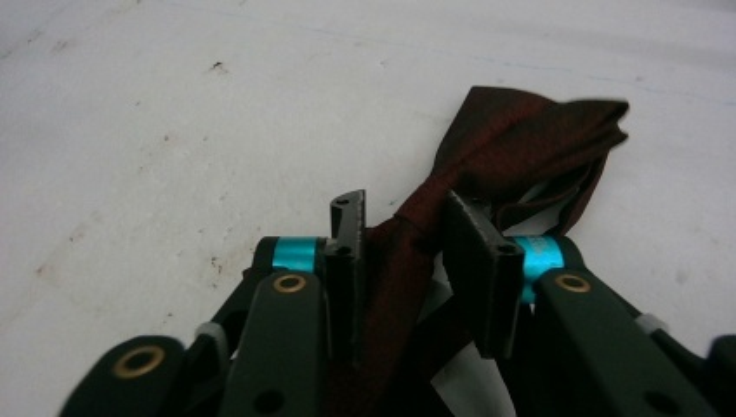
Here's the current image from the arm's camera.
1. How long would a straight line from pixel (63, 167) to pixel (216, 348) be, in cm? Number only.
16.6
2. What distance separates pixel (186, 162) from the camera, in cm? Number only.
16.0
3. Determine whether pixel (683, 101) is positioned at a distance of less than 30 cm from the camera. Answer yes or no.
Yes
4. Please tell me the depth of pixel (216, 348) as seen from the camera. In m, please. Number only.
0.062
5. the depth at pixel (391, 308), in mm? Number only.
89
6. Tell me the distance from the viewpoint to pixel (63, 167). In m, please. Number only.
0.173
